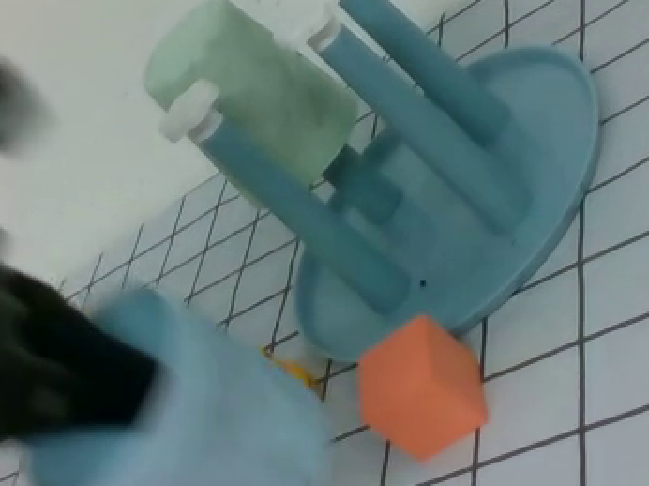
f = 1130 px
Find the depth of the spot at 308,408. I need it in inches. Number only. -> 14.9
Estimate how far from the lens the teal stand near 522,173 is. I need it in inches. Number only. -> 17.5
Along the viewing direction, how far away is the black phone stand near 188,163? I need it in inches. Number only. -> no black phone stand in this image
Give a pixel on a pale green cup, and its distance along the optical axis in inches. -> 252,91, 17.4 in
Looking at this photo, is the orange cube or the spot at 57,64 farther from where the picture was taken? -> spot at 57,64
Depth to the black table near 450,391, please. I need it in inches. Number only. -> not in the image
